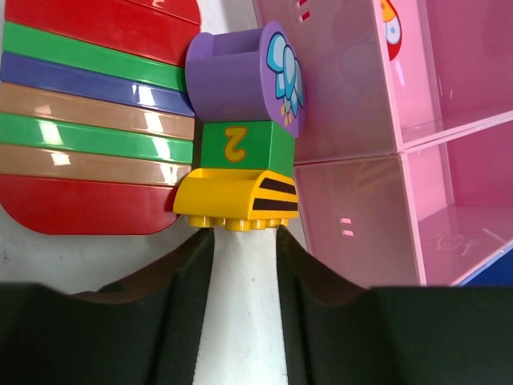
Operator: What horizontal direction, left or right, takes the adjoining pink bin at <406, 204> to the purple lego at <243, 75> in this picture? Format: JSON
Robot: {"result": "left"}
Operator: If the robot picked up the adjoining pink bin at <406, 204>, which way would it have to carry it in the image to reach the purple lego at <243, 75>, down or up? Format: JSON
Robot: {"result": "up"}
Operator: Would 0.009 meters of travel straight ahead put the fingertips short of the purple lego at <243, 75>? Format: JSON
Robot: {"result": true}
